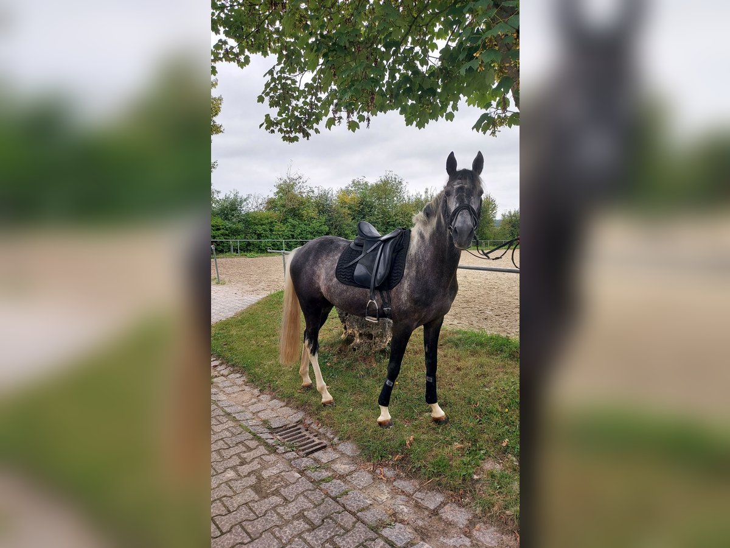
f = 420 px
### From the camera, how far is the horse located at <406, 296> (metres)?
Approximately 3.50 metres

